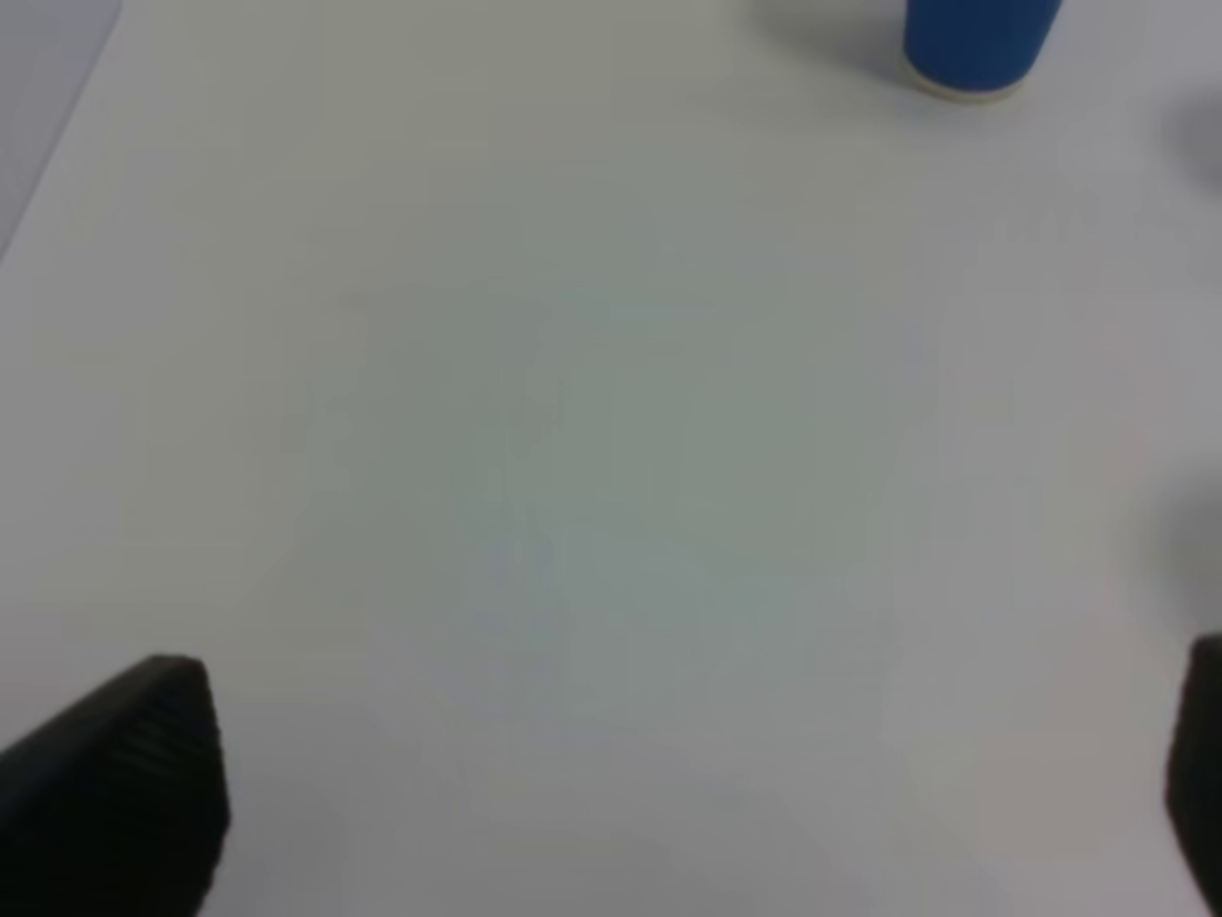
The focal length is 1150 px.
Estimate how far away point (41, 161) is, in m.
0.46
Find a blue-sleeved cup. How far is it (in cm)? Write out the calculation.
Pixel: (969, 48)
Endpoints: (905, 50), (1039, 50)
Size in the image = 1039 - 905 = 134 px
Physical size ~ 5.0 cm
Depth = focal length * physical size / size in the image = 1150 * 5.0 / 134 = 42.9 cm
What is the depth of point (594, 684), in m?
0.32
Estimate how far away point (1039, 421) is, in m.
0.38
